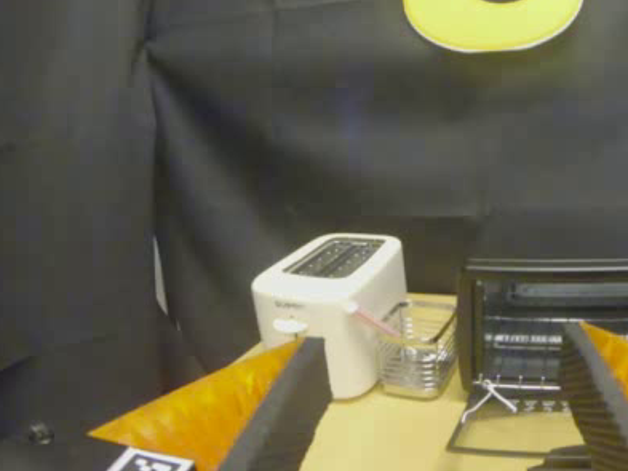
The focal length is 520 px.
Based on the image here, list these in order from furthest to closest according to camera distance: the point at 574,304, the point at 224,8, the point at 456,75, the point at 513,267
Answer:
1. the point at 224,8
2. the point at 456,75
3. the point at 574,304
4. the point at 513,267

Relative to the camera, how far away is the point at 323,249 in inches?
27.60

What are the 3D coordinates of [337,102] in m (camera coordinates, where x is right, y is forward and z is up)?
(0.039, 0.865, 0.261)

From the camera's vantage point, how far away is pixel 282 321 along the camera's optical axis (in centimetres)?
59.1

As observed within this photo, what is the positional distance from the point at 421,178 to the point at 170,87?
0.546 meters

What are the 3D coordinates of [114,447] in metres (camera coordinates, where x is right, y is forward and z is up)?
(-0.043, 0.093, -0.052)

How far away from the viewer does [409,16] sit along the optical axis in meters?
0.764

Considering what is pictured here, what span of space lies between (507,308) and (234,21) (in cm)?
76.0

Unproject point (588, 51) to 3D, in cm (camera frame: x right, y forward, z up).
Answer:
(42.6, 66.2, 31.3)

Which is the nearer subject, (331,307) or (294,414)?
(294,414)

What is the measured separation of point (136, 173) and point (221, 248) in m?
0.241

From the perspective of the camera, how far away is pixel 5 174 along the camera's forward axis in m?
0.717

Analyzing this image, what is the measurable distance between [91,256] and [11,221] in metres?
0.168

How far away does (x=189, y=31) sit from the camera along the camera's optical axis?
94.8 centimetres

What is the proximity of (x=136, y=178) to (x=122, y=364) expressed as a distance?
40.7cm

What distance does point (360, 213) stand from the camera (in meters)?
0.916

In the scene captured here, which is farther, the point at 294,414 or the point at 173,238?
the point at 173,238

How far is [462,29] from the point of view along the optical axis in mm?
736

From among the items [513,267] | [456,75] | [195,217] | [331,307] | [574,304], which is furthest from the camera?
[195,217]

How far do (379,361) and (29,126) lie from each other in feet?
2.169

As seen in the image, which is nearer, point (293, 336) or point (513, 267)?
point (513, 267)

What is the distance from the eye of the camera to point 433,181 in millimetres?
838

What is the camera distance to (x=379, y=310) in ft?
2.041
